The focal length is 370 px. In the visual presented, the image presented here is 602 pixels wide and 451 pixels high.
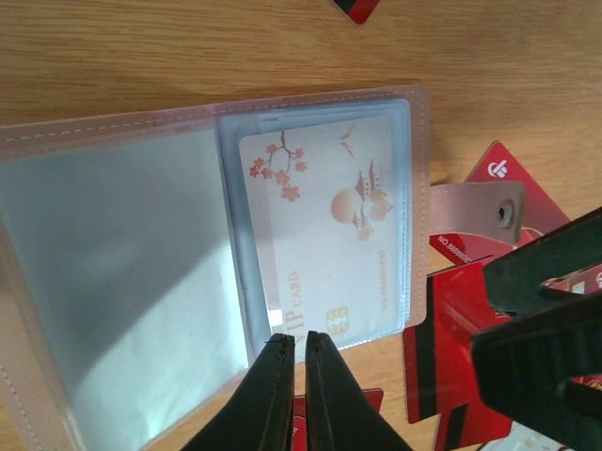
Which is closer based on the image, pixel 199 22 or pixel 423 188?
pixel 199 22

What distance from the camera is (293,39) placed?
0.397 ft

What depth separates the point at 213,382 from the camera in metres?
0.129

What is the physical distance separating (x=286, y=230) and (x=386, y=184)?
1.63 inches

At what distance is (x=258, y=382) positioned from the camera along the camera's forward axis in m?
0.067

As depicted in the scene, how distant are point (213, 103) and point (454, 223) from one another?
4.25 inches

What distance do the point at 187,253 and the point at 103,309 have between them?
3.0 cm

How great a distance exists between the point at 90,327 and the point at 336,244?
0.267 ft

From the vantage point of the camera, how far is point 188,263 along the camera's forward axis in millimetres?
114

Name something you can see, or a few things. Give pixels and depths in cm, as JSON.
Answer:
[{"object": "holder", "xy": [419, 207], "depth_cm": 15.0}]

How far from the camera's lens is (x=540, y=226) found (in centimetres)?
18.1

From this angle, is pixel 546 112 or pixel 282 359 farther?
pixel 546 112

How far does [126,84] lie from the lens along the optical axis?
0.110 m

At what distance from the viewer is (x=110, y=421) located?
0.098 meters

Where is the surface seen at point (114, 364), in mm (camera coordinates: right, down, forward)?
(-48, 37, 95)

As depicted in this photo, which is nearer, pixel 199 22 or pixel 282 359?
pixel 282 359

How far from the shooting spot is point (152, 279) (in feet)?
0.342

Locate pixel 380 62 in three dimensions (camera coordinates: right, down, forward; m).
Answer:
(0.030, -0.058, 0.132)
